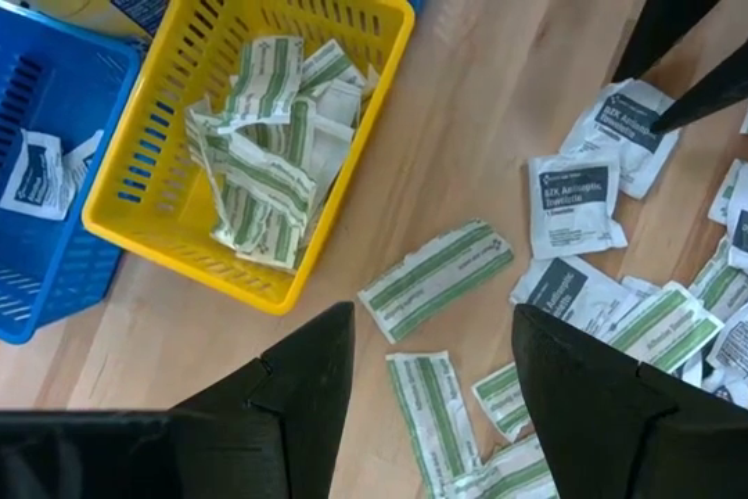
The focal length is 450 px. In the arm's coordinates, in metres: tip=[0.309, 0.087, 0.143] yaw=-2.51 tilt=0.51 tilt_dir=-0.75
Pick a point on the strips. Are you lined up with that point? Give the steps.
Strips: pixel (435, 275)
Going straight down, the gripper lands at: (443, 326)
Offset right in the picture ~ -0.004 m
Offset up in the picture ~ 0.027 m
Picture right, in the arm's axes = (cos(yaw), sin(yaw)) = (cos(-2.51), sin(-2.51)) = (-0.807, -0.590)
Picture up, in the arm's axes = (-sin(yaw), cos(yaw)) = (0.590, -0.807)
Move = offset right * picture right + offset up * picture up = -0.004 * (-0.807, -0.590) + 0.027 * (0.590, -0.807) = (0.019, -0.019) m
New position = tip + move = (0.309, 0.087) + (0.019, -0.019) = (0.328, 0.068) m
Length of the move = sqrt(0.019**2 + (-0.019)**2) = 0.027 m
Lined up (within 0.02 m)? 0.027 >= 0.02, so no
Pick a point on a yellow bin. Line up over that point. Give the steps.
Yellow bin: pixel (366, 125)
Going straight down, the gripper lands at: (443, 326)
Offset right in the picture ~ -0.032 m
Offset up in the picture ~ 0.088 m
Picture right, in the arm's axes = (cos(yaw), sin(yaw)) = (cos(-2.51), sin(-2.51)) = (-0.807, -0.590)
Picture up, in the arm's axes = (-sin(yaw), cos(yaw)) = (0.590, -0.807)
Move = offset right * picture right + offset up * picture up = -0.032 * (-0.807, -0.590) + 0.088 * (0.590, -0.807) = (0.078, -0.052) m
New position = tip + move = (0.309, 0.087) + (0.078, -0.052) = (0.387, 0.035) m
Length of the move = sqrt(0.078**2 + (-0.052)**2) = 0.094 m
Lined up before moving (within 0.02 m)? 0.094 >= 0.02, so no
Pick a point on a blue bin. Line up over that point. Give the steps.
Blue bin: pixel (9, 277)
Going straight down, the gripper lands at: (443, 326)
Offset right in the picture ~ -0.251 m
Offset up in the picture ~ 0.028 m
Picture right, in the arm's axes = (cos(yaw), sin(yaw)) = (cos(-2.51), sin(-2.51)) = (-0.807, -0.590)
Picture up, in the arm's axes = (-sin(yaw), cos(yaw)) = (0.590, -0.807)
Move = offset right * picture right + offset up * picture up = -0.251 * (-0.807, -0.590) + 0.028 * (0.590, -0.807) = (0.219, 0.125) m
New position = tip + move = (0.309, 0.087) + (0.219, 0.125) = (0.528, 0.212) m
Length of the move = sqrt(0.219**2 + 0.125**2) = 0.252 m
Lined up before moving (within 0.02 m)? 0.252 >= 0.02, so no
